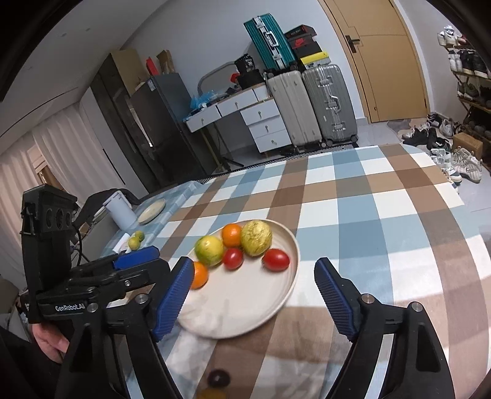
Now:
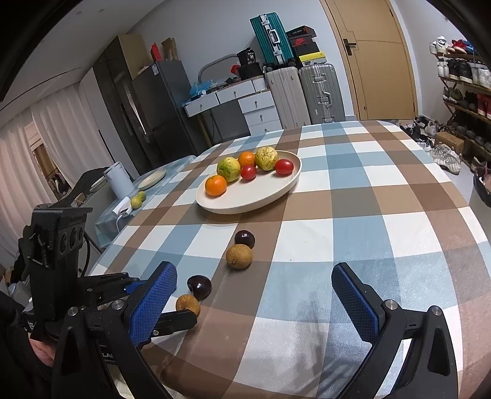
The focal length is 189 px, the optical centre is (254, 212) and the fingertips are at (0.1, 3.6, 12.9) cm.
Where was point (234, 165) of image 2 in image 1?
[213, 251]
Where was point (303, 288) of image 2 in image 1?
out of view
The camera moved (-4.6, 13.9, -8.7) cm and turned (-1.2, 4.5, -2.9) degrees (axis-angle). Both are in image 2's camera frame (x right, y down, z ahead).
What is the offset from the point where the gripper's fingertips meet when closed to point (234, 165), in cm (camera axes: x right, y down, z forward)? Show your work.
Same point in image 1: (213, 251)
Lens distortion: small
With the camera's turn undone = (213, 251) rotated by (1.2, -4.5, 2.9) degrees = (195, 245)
Disparity in y = 245 - 165 = 80 px
Pixels from centre = 245 - 212 = 33 px
Depth = (focal length × move down - pixels from centre × move ahead) / disparity = (189 × 13.9 - 33 × (-8.7)) / 80 = (2627.1 - (-287.1)) / 80 = 2914.2 / 80 = 36.4 cm
Right of the camera = (x - centre x) × depth / focal length = (234 - 254) × 36.4 / 189 = -3.9 cm
Down from the camera = (y - centre y) × depth / focal length = (165 - 212) × 36.4 / 189 = -9.1 cm
Offset = (right, down, depth) - fingertips = (-3.9, -9.1, 36.4) - (0.1, 3.6, 12.9) = (-4.0, -12.7, 23.5) cm
Is that point where the fingertips would close? no
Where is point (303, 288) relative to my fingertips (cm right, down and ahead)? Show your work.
Same point in image 1: out of view, so can't triangulate
Depth ≈ 16.5 cm
Right of the camera ≈ 4.7 cm
Down from the camera ≈ 7.2 cm
Offset = (right, down, depth) - fingertips = (4.7, 7.2, 16.5) - (0.1, 3.6, 12.9) = (4.6, 3.6, 3.6) cm
Is that point where the fingertips would close? no
